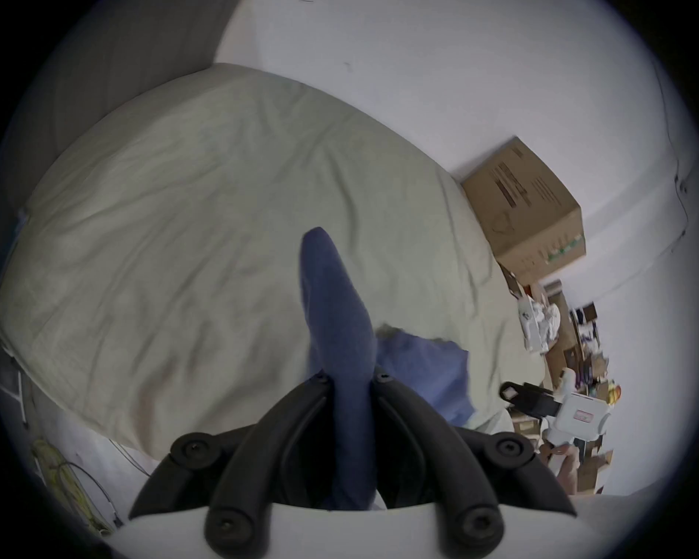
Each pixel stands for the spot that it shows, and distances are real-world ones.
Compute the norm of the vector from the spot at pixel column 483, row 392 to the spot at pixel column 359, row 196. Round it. 53 cm
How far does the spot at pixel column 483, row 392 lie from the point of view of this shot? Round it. 37 cm
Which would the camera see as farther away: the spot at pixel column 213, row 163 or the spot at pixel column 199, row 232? The spot at pixel column 213, row 163
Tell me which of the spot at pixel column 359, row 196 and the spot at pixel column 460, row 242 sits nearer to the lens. The spot at pixel column 359, row 196
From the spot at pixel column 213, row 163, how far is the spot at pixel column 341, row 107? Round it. 73 cm
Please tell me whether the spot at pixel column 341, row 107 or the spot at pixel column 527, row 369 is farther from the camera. The spot at pixel column 341, row 107
